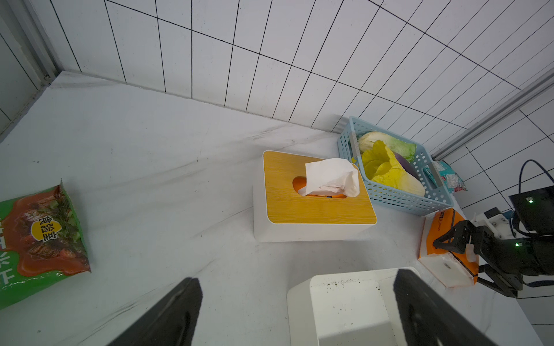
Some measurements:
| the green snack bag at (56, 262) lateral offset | Left by 26 centimetres |
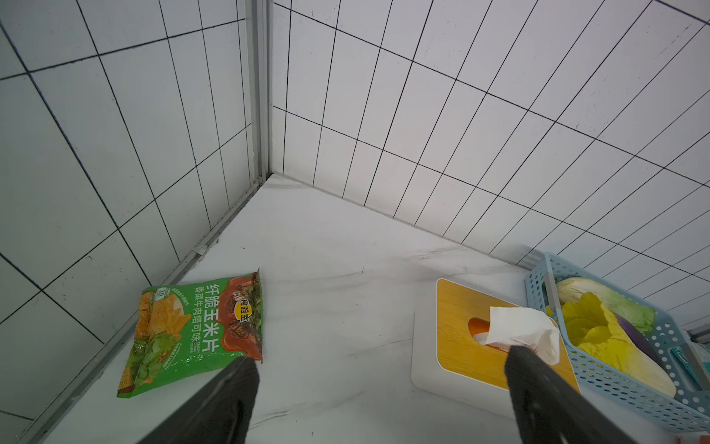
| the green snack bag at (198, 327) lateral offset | Left by 21 centimetres |
